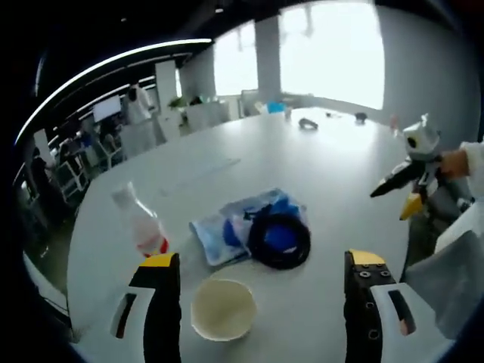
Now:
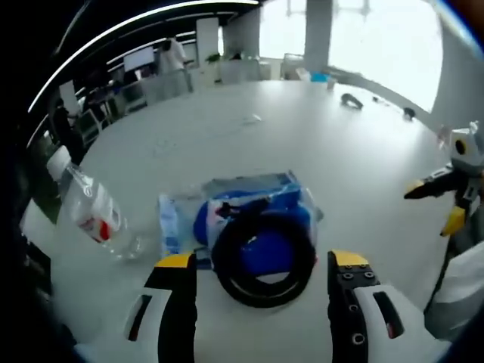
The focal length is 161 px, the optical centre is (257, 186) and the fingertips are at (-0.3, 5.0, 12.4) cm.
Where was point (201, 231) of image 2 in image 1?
[230, 237]
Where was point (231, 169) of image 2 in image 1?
[232, 196]
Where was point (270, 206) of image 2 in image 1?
[272, 210]
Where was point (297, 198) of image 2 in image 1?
[287, 201]
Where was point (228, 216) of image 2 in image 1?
[251, 219]
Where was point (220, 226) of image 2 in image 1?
[249, 226]
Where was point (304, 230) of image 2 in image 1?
[297, 217]
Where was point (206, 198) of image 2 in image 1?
[226, 216]
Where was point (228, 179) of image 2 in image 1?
[237, 201]
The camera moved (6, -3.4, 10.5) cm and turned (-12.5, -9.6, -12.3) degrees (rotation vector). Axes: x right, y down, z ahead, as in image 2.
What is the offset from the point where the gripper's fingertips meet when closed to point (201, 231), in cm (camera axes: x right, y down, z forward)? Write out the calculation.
Match in image 1: (230, 237)
Lens distortion: small
With the camera's turn undone = (230, 237) rotated by (12.5, 9.6, 12.3) degrees = (252, 196)
Parallax in x = 252 - 201 = 51 px
Pixels from centre = 252 - 257 = -5 px
Depth = (focal length · move right - pixels from centre · move ahead) / parallax = (161 · 6 - (-5) · 10.5) / 51 = (966 - (-52.5)) / 51 = 1018.5 / 51 = 20.0 cm
Right of the camera ≈ -7.5 cm
Down from the camera ≈ 6.0 cm
Offset = (right, down, depth) - fingertips = (-7.5, 6.0, 20.0) - (-0.3, 5.0, 12.4) = (-7.2, 1.0, 7.6) cm
Between the fingers? no
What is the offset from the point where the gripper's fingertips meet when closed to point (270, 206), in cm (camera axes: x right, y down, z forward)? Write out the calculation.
Match in image 1: (272, 210)
Lens distortion: small
With the camera's turn undone = (272, 210) rotated by (12.5, 9.6, 12.3) degrees = (298, 181)
Parallax in x = 298 - 270 = 28 px
Pixels from centre = 298 - 257 = 41 px
Depth = (focal length · move right - pixels from centre · move ahead) / parallax = (161 · 6 - 41 · 10.5) / 28 = (966 - 430.5) / 28 = 535.5 / 28 = 19.1 cm
Right of the camera = (x - centre x) · depth / focal length = (270 - 257) · 19.1 / 161 = 1.5 cm
Down from the camera = (y - centre y) · depth / focal length = (206 - 186) · 19.1 / 161 = 2.4 cm
Offset = (right, down, depth) - fingertips = (1.5, 2.4, 19.1) - (-0.3, 5.0, 12.4) = (1.8, -2.6, 6.7) cm
Between the fingers? no
